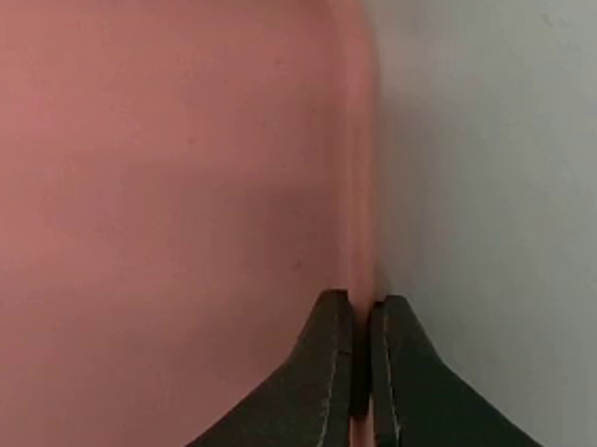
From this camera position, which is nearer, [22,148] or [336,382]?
[336,382]

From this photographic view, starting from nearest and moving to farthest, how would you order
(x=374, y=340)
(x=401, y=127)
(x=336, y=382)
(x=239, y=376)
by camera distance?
(x=336, y=382) → (x=374, y=340) → (x=401, y=127) → (x=239, y=376)

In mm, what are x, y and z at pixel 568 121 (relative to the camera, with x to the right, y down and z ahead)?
(44, -17, 131)

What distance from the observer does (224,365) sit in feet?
0.54

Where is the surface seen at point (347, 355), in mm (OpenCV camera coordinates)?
(7, 18, 112)

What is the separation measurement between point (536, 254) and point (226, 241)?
0.189 ft

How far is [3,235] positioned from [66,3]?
0.164 ft

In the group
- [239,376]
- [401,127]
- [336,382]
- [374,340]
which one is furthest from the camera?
[239,376]

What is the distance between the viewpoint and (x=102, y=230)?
16.9 cm

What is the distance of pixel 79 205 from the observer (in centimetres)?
17.0

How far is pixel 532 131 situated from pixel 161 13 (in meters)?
0.07

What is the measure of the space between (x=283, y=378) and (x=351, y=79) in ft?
0.20

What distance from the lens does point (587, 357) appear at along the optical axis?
0.460ft

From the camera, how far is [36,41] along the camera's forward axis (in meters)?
0.17

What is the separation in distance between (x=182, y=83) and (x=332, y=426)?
8.7cm

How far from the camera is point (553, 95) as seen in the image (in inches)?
5.17

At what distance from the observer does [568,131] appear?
0.432 feet

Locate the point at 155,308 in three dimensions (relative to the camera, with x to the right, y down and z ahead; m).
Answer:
(-0.028, 0.017, 0.168)

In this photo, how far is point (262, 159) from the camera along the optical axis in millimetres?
153

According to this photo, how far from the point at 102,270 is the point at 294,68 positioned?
0.190ft

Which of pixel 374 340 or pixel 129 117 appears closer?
pixel 374 340

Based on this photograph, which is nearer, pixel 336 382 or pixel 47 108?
pixel 336 382

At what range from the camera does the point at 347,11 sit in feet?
0.46
